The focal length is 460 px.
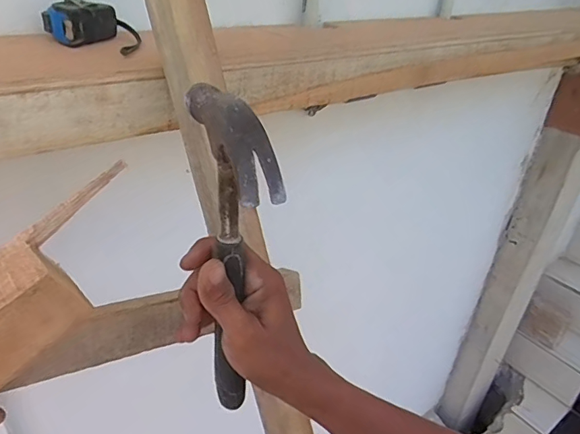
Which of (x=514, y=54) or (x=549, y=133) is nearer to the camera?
(x=514, y=54)

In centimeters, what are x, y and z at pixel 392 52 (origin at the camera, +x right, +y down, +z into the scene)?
(15.1, -24.3, 67.3)

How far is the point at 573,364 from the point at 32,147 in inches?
100.35

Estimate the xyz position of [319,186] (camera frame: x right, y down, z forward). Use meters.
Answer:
(0.151, -0.158, 2.361)

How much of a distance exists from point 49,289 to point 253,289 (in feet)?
0.421

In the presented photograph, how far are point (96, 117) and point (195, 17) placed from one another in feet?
0.451

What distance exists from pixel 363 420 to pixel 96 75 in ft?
1.261

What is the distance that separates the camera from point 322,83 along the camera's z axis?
62.1 centimetres

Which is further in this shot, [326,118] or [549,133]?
[326,118]

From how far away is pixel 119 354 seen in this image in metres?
0.366

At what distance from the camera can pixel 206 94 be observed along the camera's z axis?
0.296 metres

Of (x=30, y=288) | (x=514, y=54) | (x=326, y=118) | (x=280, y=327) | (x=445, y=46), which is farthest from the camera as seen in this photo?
(x=326, y=118)

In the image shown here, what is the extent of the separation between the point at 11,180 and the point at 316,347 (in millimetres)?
2361

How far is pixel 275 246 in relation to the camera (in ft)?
8.428

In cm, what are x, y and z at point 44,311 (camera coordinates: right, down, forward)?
(-14.4, 5.5, 26.9)

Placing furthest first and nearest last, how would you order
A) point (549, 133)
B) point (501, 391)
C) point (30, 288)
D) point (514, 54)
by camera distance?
1. point (501, 391)
2. point (549, 133)
3. point (514, 54)
4. point (30, 288)

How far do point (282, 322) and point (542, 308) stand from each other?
2294mm

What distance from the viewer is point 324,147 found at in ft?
7.192

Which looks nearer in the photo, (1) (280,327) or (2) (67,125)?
(1) (280,327)

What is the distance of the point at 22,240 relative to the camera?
267 mm

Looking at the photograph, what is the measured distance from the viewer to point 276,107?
57.7cm

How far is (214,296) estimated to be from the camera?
0.298m

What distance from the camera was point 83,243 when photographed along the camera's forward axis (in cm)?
59.4
